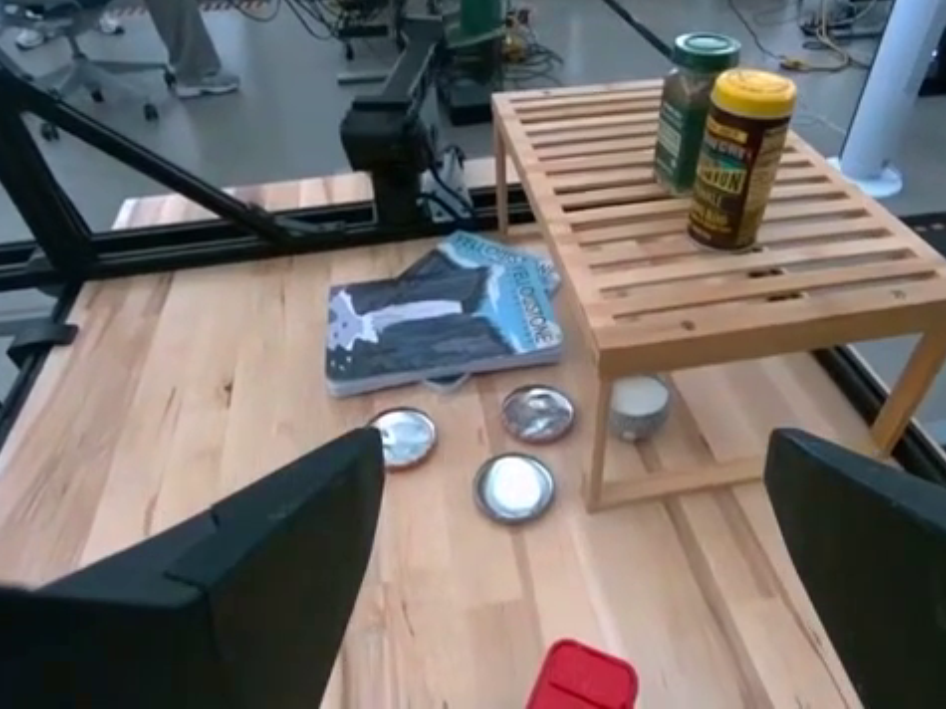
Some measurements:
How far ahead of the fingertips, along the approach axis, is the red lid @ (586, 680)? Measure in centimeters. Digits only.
14
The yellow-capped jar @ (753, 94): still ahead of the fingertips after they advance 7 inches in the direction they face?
Yes
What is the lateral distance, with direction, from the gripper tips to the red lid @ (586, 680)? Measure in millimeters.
22 right
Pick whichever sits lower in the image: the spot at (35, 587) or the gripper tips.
The spot at (35, 587)
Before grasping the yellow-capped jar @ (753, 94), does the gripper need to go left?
No
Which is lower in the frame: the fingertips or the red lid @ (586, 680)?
The red lid @ (586, 680)
